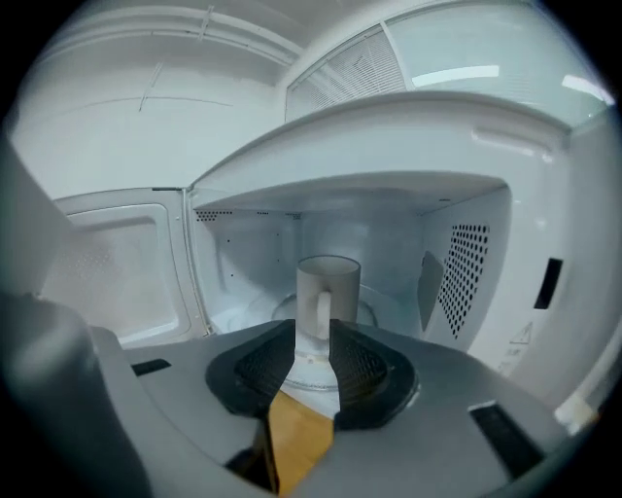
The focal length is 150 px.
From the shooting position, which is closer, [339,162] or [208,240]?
[339,162]

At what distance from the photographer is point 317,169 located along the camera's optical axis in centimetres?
6.6

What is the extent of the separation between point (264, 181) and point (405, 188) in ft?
0.27

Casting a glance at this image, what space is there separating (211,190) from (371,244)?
0.30 metres

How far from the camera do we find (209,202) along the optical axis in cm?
13.8

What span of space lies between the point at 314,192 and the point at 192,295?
227 mm

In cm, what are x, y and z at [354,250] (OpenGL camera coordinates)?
(9.7, -0.4, -33.4)

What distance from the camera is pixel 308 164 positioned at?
68 millimetres

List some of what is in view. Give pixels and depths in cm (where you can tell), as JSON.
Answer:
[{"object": "grey cup", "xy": [328, 292], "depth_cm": 14.8}, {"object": "glass turntable", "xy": [370, 313]}]

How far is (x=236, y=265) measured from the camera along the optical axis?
255 mm

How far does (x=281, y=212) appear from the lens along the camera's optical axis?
0.33m

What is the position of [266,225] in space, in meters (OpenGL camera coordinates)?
(-0.098, 0.050, -0.305)

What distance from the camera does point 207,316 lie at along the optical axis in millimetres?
201

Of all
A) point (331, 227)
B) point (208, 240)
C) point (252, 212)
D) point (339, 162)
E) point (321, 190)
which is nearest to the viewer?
point (339, 162)

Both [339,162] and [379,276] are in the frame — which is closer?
[339,162]

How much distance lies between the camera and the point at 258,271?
30.2 centimetres

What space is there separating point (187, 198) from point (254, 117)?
154.8cm

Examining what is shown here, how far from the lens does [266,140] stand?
0.08 metres
